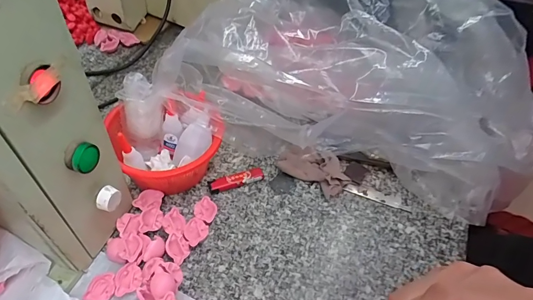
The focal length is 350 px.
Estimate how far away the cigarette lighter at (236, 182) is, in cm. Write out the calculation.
Edges: (209, 188), (263, 173)
True size ≈ 7.5 cm
Size in the image = √((263 - 209)² + (188 - 173)²) = 56 px
Distance from the camera = focal length · true size / size in the image = 350 · 7.5 / 56 = 46.9 cm
